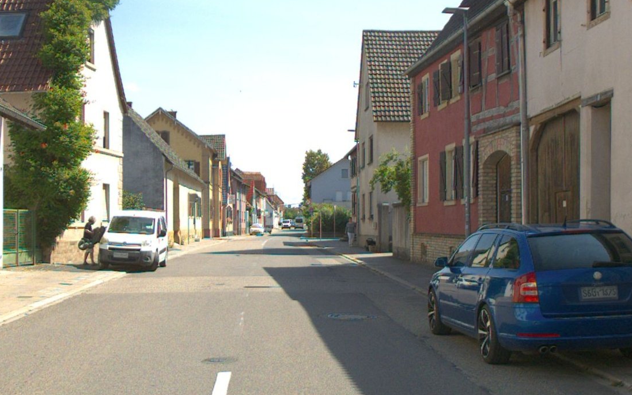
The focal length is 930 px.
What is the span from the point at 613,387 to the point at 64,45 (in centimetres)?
2419

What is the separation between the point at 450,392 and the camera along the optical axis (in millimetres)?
8245

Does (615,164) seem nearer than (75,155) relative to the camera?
Yes

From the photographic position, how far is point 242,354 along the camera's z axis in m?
10.3

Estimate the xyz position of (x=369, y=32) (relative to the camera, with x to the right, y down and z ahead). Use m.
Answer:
(2.71, -8.14, 48.57)

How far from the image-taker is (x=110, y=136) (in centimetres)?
3575

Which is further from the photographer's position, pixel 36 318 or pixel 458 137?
pixel 458 137

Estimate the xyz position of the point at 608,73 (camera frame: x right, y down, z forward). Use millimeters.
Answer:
(4954, -1997, 16232)

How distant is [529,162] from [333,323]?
8.44 metres

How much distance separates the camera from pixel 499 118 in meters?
22.7

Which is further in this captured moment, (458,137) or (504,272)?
(458,137)

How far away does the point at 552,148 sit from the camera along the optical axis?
19.6m

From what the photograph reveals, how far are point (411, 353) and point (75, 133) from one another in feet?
67.5

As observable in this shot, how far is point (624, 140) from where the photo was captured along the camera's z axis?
15553 millimetres

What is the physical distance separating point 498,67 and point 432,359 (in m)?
13.8

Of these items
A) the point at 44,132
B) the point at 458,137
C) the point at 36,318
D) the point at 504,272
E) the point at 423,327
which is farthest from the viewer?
the point at 44,132

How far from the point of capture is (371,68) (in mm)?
46451

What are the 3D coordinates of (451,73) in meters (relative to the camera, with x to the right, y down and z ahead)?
(3.88, -3.37, 27.01)

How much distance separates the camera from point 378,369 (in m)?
9.38

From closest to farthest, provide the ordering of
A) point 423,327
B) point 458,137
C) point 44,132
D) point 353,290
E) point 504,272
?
1. point 504,272
2. point 423,327
3. point 353,290
4. point 458,137
5. point 44,132

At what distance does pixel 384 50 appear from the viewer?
4746 cm

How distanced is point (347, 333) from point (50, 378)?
463 cm

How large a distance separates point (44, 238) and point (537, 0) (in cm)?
1673
